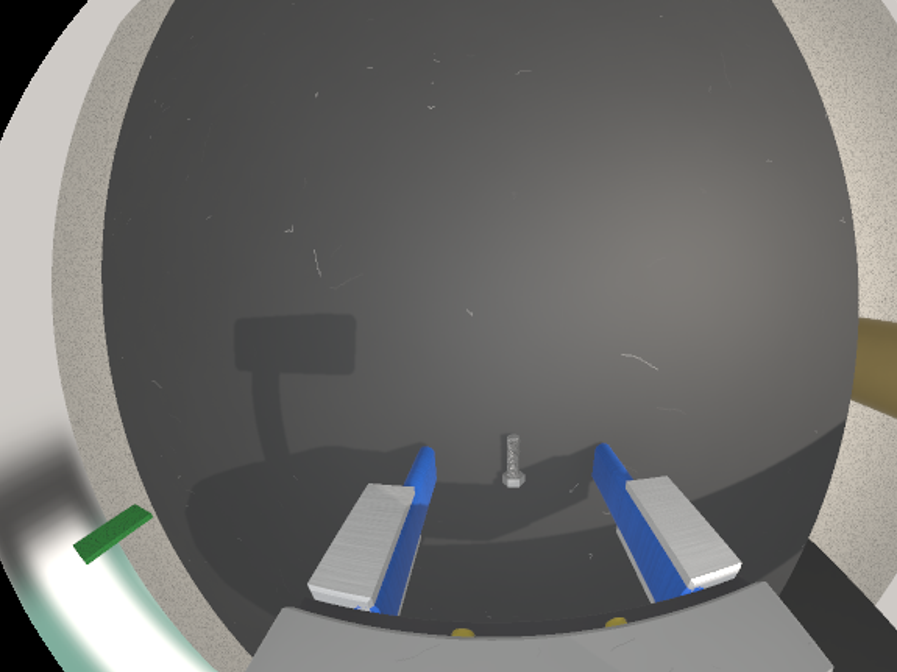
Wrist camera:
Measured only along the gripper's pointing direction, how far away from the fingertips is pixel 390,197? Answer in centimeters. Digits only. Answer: 0.8
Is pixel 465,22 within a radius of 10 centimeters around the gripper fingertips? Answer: no
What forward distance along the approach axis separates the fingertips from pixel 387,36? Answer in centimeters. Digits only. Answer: 0.9
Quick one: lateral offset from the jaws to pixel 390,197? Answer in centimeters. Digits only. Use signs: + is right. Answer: -5.8
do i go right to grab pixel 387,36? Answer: no
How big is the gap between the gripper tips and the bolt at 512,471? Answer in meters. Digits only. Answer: 0.004
